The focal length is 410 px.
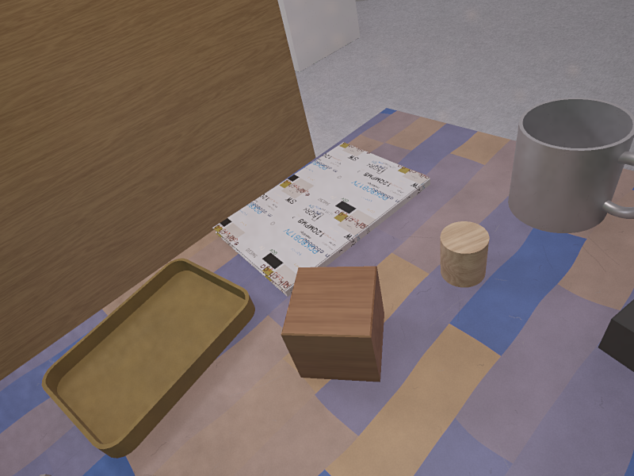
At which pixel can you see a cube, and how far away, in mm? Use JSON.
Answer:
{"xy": [336, 324], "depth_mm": 286}

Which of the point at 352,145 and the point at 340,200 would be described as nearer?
the point at 340,200

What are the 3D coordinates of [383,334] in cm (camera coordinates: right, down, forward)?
(5.6, 8.0, 34.5)

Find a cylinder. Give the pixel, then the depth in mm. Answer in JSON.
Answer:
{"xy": [464, 254], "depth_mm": 334}

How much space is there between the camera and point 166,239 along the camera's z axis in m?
0.710

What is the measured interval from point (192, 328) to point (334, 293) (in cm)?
16.0

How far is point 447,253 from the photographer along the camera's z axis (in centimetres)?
34.5

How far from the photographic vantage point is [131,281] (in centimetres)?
69.7

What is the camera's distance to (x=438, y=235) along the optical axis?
41.3 cm

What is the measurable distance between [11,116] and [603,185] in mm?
634

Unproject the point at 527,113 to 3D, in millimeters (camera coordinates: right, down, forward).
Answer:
(192, -113, 377)

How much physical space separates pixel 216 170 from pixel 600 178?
1.854 feet

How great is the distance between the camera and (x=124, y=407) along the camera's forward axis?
13.47 inches

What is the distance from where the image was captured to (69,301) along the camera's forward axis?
2.093ft

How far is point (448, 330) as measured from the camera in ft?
1.101

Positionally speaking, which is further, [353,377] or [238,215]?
[238,215]

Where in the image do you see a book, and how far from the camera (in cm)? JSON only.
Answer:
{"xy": [318, 213], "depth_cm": 46.2}

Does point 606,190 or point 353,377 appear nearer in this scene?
point 353,377

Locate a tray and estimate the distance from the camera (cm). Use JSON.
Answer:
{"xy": [147, 355], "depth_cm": 37.6}

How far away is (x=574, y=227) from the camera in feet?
1.234

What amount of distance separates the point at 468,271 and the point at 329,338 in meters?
0.141
